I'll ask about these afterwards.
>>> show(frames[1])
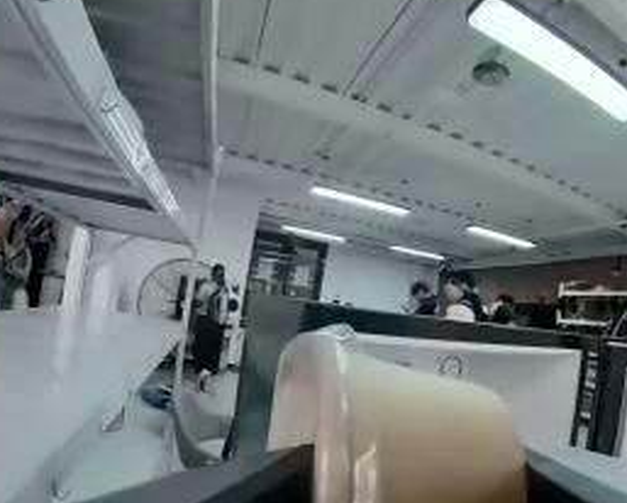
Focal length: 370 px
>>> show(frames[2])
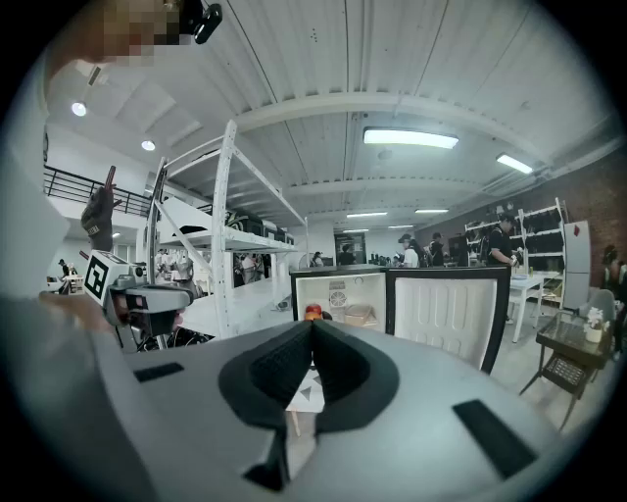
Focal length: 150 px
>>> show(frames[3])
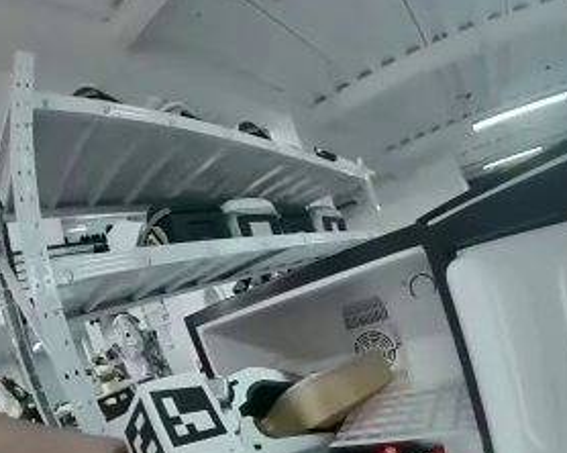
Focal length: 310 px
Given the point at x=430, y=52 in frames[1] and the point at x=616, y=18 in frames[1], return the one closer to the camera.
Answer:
point at x=616, y=18 in frames[1]
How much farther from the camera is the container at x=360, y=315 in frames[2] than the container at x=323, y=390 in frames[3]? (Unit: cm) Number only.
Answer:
33
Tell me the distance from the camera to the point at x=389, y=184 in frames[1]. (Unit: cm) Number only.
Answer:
438
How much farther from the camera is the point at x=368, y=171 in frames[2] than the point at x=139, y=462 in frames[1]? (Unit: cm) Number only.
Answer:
142
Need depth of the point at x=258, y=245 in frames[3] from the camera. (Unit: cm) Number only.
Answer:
107
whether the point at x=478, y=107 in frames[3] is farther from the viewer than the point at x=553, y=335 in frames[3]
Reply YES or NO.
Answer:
YES
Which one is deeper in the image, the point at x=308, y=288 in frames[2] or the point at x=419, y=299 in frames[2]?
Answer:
point at x=308, y=288 in frames[2]
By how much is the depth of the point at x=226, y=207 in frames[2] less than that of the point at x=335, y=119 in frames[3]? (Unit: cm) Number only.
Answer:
169
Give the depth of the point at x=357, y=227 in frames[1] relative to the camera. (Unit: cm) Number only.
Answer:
475
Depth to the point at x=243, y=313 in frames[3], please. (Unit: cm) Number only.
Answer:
42
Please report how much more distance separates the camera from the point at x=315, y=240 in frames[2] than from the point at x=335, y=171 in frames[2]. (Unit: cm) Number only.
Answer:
265
